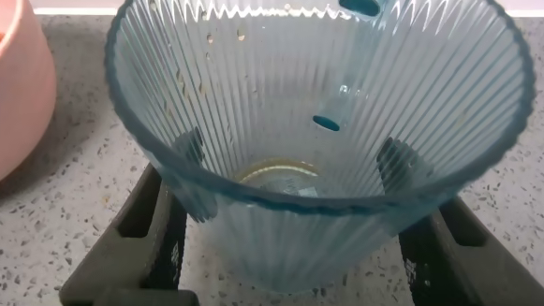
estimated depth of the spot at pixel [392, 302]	5 inches.
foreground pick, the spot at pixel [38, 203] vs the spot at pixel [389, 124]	The spot at pixel [389, 124].
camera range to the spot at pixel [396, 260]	6 inches.
